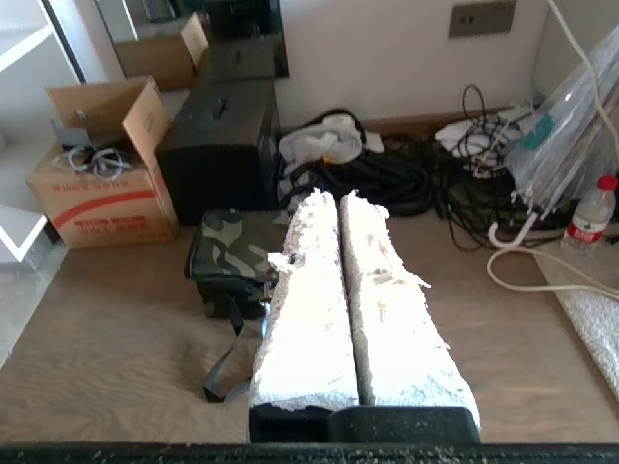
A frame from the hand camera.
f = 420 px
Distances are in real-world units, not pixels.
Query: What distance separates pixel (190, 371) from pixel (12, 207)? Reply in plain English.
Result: The segment joining pixel (190, 371) and pixel (12, 207) has a length of 71.0 cm.
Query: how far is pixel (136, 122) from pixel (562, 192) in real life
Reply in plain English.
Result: Measured point to point, pixel (562, 192) and pixel (136, 122) are 94.6 cm apart.
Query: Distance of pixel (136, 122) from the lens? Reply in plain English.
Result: Pixel (136, 122) lies at roughly 95.0 cm from the camera.
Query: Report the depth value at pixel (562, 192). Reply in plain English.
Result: Along the camera's viewing axis, pixel (562, 192) is 86.2 cm out.
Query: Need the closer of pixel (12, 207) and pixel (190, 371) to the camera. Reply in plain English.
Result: Between pixel (12, 207) and pixel (190, 371), the one closer to the camera is pixel (190, 371).
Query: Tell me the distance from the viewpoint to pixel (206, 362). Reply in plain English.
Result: The picture puts pixel (206, 362) at a depth of 84.3 cm.
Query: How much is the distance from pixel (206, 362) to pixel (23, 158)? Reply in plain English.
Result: A straight line from pixel (206, 362) to pixel (23, 158) would be 96.7 cm long.
